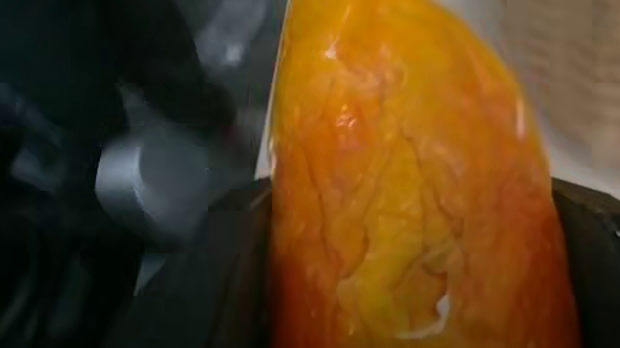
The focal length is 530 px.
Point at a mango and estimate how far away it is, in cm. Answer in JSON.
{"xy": [414, 255], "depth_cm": 6.7}
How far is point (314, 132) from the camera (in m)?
0.076
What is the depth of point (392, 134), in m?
0.073
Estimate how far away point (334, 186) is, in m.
0.072
